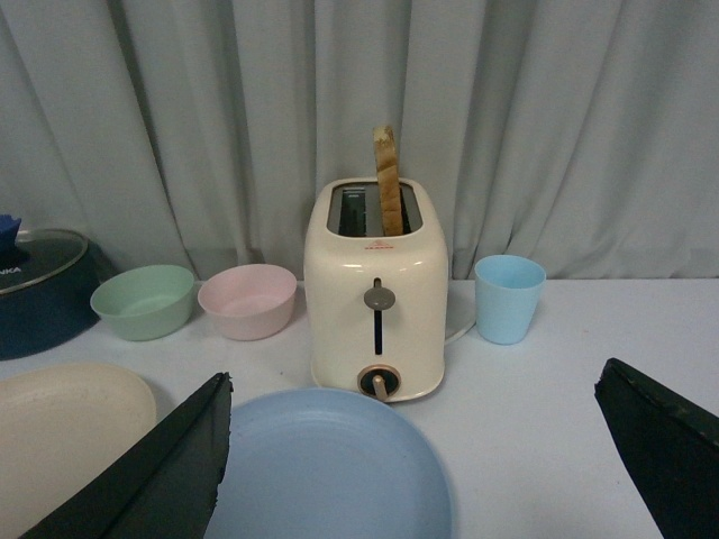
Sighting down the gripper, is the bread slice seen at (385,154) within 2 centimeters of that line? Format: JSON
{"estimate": false}
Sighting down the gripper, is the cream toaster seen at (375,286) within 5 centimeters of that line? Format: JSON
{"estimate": false}
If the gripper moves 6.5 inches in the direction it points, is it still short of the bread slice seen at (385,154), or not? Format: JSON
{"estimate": true}
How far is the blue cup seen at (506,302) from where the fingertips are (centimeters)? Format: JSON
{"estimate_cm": 40.2}
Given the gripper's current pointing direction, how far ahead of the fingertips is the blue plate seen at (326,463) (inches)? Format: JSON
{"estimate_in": 6.6}
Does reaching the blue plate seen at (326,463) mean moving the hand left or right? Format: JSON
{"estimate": "left"}
